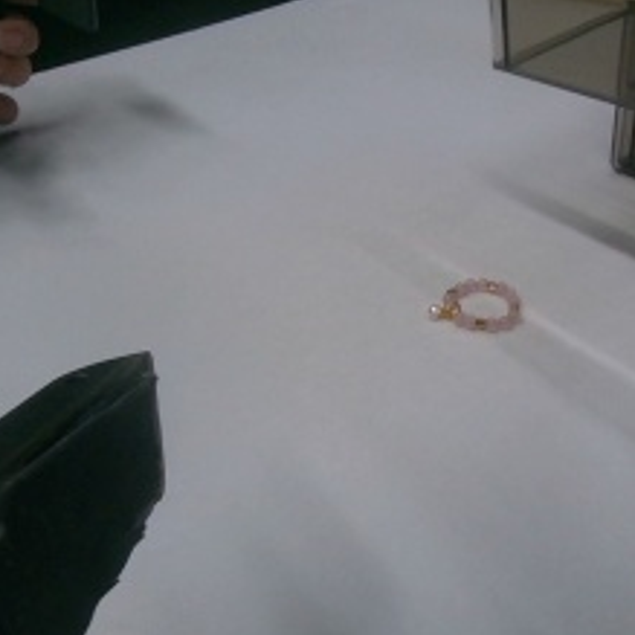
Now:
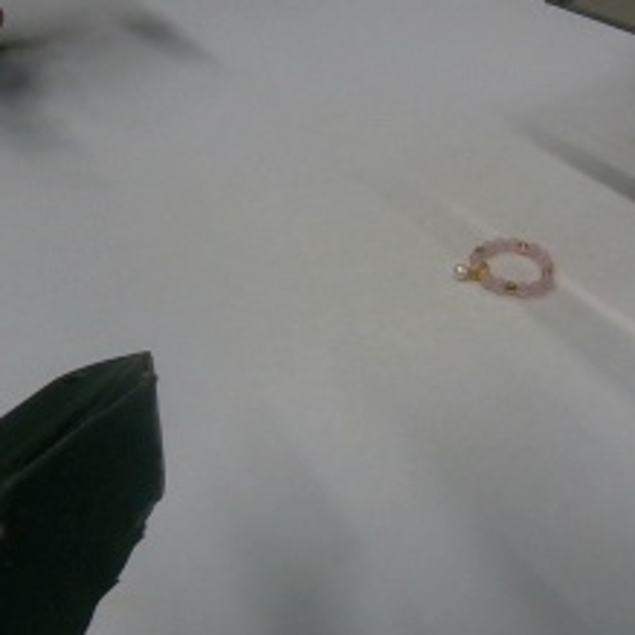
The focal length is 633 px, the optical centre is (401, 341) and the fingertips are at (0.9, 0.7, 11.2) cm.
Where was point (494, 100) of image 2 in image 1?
[463, 156]
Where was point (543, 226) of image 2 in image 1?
[511, 266]
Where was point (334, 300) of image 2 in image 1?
[319, 343]
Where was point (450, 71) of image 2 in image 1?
[423, 132]
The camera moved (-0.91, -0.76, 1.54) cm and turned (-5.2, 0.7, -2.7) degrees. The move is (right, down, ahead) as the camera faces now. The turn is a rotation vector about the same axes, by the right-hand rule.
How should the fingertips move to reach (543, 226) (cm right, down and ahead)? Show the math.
Same point in image 1: (511, 266)
Lens distortion: small
Corrected for the turn = (511, 266) rotated by (5.2, -0.7, 2.7) degrees = (509, 212)
Disparity in x = 509 - 543 = -34 px
Pixels from centre = 509 - 401 = 108 px
Depth = (focal length * move right - pixels from centre * move ahead) / disparity = (633 * (-0.91) - 108 * 1.54) / (-34) = (-576.03 - 166.32) / (-34) = -742.35 / (-34) = 21.8 cm
Right of the camera = (x - centre x) * depth / focal length = (543 - 401) * 21.8 / 633 = 4.9 cm
Down from the camera = (y - centre y) * depth / focal length = (226 - 341) * 21.8 / 633 = -4.0 cm
From the fingertips = (right, down, depth) - fingertips = (4.9, -4.0, 21.8) - (0.9, 0.7, 11.2) = (4.0, -4.7, 10.6) cm
Between the fingers? no
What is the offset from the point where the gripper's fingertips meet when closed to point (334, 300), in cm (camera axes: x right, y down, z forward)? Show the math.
Same point in image 1: (319, 343)
Lens distortion: small
Corrected for the turn = (319, 343) rotated by (5.2, -0.7, 2.7) degrees = (312, 281)
Disparity in x = 312 - 334 = -22 px
Pixels from centre = 312 - 401 = -89 px
Depth = (focal length * move right - pixels from centre * move ahead) / disparity = (633 * (-0.91) - (-89) * 1.54) / (-22) = (-576.03 - (-137.06)) / (-22) = -438.97 / (-22) = 20.0 cm
Right of the camera = (x - centre x) * depth / focal length = (334 - 401) * 20.0 / 633 = -2.1 cm
Down from the camera = (y - centre y) * depth / focal length = (300 - 341) * 20.0 / 633 = -1.3 cm
From the fingertips = (right, down, depth) - fingertips = (-2.1, -1.3, 20.0) - (0.9, 0.7, 11.2) = (-3.0, -2.0, 8.8) cm
Between the fingers? no
